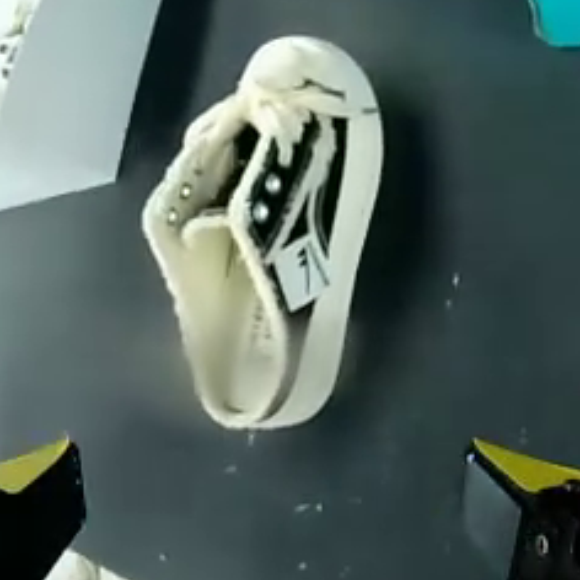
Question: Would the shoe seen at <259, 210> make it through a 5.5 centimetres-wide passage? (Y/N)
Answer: N.

